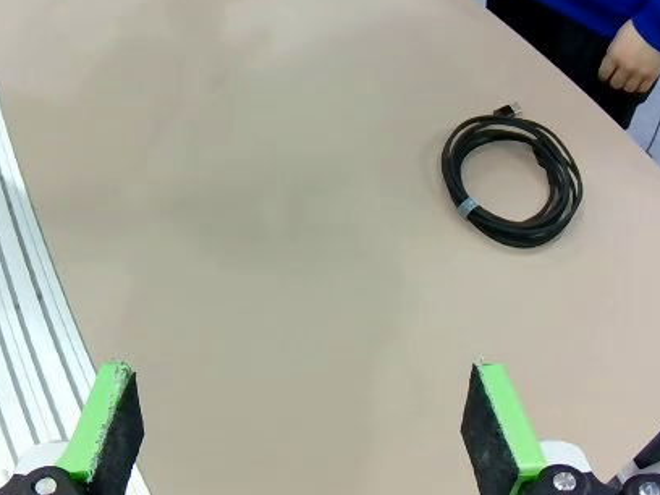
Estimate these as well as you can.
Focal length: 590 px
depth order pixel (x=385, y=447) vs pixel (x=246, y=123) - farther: pixel (x=246, y=123)
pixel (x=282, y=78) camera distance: 61.1 cm
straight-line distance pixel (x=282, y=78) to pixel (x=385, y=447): 39.4 cm
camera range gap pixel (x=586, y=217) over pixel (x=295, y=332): 8.1 cm
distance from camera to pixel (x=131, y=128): 56.2 cm
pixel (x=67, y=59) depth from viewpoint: 61.7 cm
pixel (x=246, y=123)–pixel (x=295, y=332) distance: 22.9 cm
